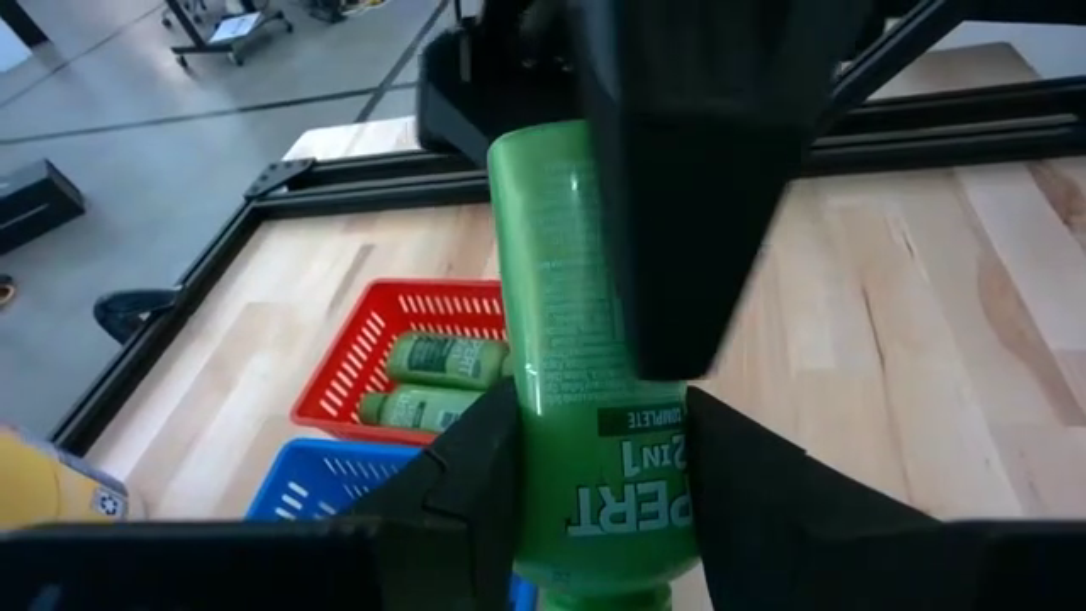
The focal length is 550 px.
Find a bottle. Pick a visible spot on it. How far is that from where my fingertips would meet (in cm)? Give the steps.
Where the fingertips would meet: pixel (598, 407), depth ≈ 11.0 cm
Bottle: pixel (435, 358), depth ≈ 35.1 cm
Forward = object depth − fingertip depth = 35.1 − 11.0 = 24.1 cm
Right of the fingertips ≈ -8.2 cm
Down from the fingertips ≈ 1.1 cm
Straight-line distance = √(forward² + right² + down²) = √(24.1² + (-8.2)² + 1.1²) = 25.5 cm
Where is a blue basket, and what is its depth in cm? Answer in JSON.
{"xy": [326, 472], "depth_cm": 30.8}
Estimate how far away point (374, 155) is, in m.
0.548
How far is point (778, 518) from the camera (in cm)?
6.4
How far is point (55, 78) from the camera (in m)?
3.840
